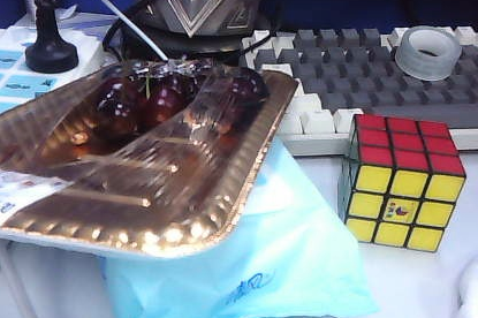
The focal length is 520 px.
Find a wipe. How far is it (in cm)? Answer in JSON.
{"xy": [290, 259], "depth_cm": 24.2}
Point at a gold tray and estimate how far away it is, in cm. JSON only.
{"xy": [165, 196], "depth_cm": 19.0}
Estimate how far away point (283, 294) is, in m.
0.237
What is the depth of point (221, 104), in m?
0.288
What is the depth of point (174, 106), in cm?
29.0
